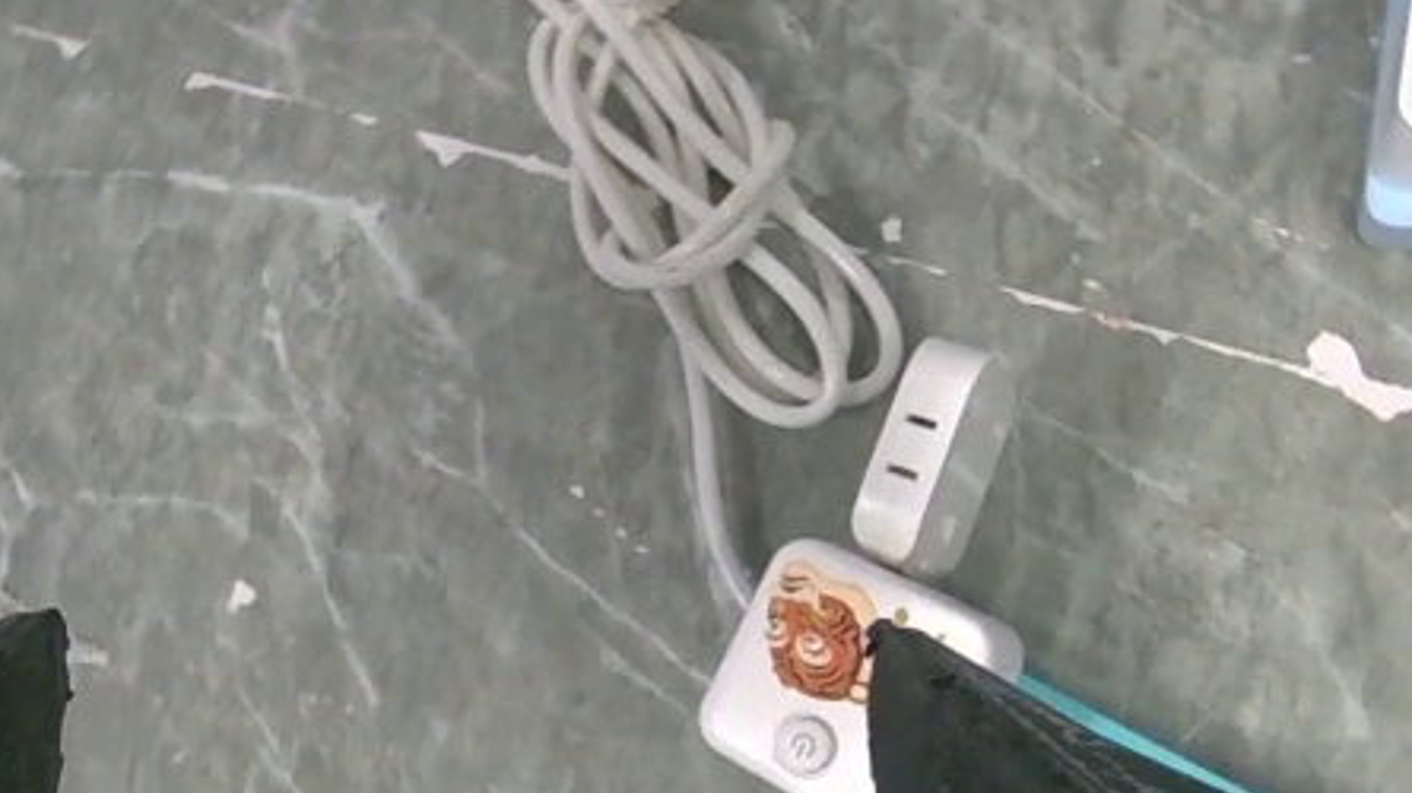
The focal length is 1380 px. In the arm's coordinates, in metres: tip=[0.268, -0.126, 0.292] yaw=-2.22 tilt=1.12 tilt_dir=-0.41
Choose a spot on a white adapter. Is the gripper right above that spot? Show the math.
White adapter: at (947, 407)
Where the gripper would land: (913, 698)
Error right in the picture ≈ 0.025 m
Error up in the picture ≈ 0.065 m
Picture right, in the arm's axes = (cos(yaw), sin(yaw)) = (cos(-2.22), sin(-2.22)) = (-0.605, -0.797)
Picture up, in the arm's axes = (-sin(yaw), cos(yaw)) = (0.797, -0.605)
Move = error right * picture right + error up * picture up = 0.025 * (-0.605, -0.797) + 0.065 * (0.797, -0.605) = (0.037, -0.059) m
Goal = tip + move = (0.268, -0.126) + (0.037, -0.059) = (0.305, -0.185) m
Length of the move = sqrt(0.037^2 + (-0.059)^2) = 0.070 m
Lined up (within 0.02 m)? 0.070 >= 0.02, so no
